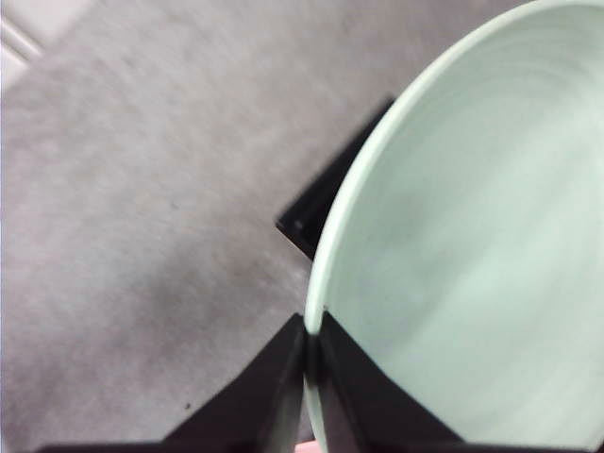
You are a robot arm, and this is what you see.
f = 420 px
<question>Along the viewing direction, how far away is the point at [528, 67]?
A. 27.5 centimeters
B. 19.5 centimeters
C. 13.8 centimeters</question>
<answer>C. 13.8 centimeters</answer>
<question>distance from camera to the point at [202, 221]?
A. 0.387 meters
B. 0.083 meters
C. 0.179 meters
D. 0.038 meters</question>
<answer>A. 0.387 meters</answer>
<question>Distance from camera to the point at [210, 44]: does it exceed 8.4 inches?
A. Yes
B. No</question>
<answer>A. Yes</answer>
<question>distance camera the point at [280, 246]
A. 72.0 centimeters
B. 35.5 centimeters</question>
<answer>B. 35.5 centimeters</answer>
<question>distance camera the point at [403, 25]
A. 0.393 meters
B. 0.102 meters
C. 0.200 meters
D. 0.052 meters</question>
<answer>A. 0.393 meters</answer>
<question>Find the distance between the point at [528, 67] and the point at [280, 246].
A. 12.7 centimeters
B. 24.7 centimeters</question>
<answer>B. 24.7 centimeters</answer>
